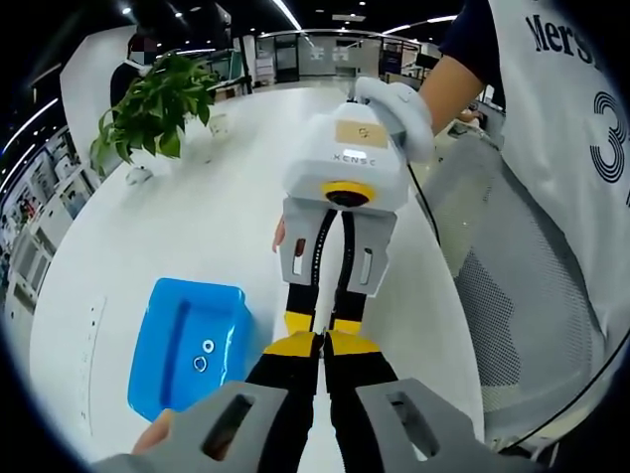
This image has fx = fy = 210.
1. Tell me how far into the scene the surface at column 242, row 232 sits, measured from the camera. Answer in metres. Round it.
0.31
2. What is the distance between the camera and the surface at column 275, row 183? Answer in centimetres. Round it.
40
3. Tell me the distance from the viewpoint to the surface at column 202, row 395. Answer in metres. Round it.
0.15
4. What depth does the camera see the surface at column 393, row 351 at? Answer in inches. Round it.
7
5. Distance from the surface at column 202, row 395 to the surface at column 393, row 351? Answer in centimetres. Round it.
22
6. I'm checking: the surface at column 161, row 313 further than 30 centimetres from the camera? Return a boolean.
false
